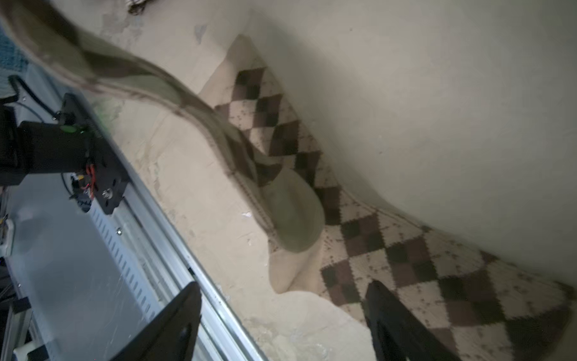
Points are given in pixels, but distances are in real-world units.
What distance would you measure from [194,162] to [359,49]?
17.6 cm

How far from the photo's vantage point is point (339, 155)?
0.500 ft

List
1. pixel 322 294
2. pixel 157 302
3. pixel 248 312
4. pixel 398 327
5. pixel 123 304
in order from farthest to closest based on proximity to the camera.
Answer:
1. pixel 123 304
2. pixel 157 302
3. pixel 248 312
4. pixel 322 294
5. pixel 398 327

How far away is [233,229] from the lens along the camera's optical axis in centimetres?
20.3

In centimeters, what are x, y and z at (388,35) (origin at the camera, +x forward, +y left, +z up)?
(13.2, -6.2, 8.4)

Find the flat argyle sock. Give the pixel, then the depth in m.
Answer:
[395,249], 0.141 m

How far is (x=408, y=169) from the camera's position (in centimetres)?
13.4

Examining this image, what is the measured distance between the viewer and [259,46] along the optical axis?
0.571 ft

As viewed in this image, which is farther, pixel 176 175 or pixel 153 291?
pixel 153 291

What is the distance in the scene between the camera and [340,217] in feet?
0.500

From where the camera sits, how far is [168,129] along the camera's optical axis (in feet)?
0.772

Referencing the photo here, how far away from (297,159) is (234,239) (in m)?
0.096

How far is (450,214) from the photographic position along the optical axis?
127 mm

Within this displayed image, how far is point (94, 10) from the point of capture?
0.289 metres

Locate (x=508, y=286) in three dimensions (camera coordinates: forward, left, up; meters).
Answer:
(0.116, -0.115, -0.051)

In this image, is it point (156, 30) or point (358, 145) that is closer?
point (358, 145)

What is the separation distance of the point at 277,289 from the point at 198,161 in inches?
5.38

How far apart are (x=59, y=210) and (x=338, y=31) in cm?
53.6
